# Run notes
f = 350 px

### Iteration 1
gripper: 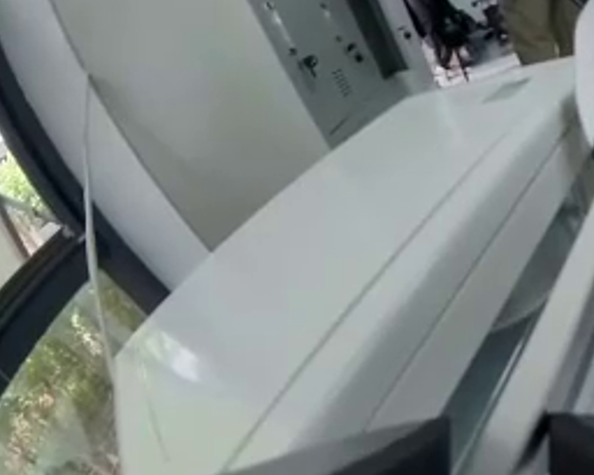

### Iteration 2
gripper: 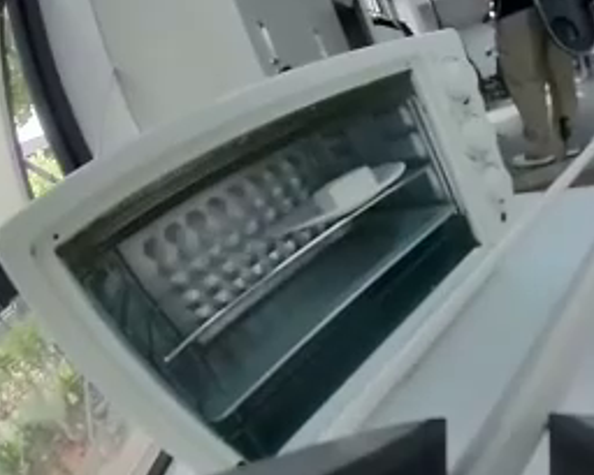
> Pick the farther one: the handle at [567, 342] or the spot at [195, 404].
The spot at [195, 404].
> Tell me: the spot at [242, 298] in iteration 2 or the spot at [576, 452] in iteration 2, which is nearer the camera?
The spot at [576, 452] in iteration 2.
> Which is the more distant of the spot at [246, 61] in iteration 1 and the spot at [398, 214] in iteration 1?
The spot at [246, 61] in iteration 1.
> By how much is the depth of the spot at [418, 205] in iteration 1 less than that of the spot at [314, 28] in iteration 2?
86.9 centimetres.
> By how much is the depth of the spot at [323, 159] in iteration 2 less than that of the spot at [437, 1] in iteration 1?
181.3 centimetres.
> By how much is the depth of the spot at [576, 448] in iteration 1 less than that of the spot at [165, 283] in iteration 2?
42.0 centimetres.
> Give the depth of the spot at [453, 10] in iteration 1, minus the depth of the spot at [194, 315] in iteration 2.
180.4 centimetres.
